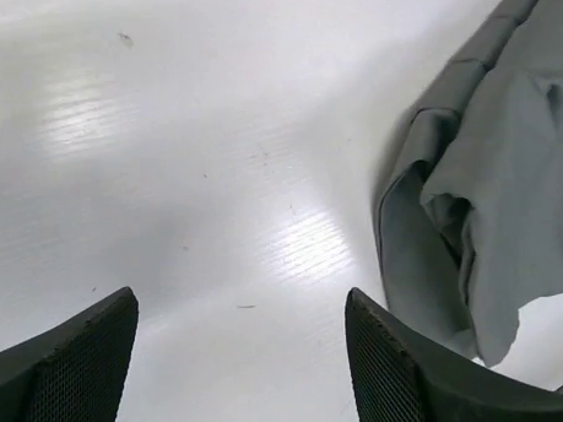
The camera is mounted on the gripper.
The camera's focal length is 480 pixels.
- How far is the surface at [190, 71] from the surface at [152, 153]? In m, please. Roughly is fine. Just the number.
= 0.05
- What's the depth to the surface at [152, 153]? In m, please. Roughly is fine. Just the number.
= 0.26
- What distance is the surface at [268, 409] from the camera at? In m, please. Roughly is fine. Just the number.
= 0.32
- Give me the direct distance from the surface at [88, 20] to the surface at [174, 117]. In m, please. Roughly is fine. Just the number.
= 0.06
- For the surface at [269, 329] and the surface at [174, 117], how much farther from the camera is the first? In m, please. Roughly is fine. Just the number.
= 0.05
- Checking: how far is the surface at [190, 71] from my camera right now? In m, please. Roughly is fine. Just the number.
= 0.26
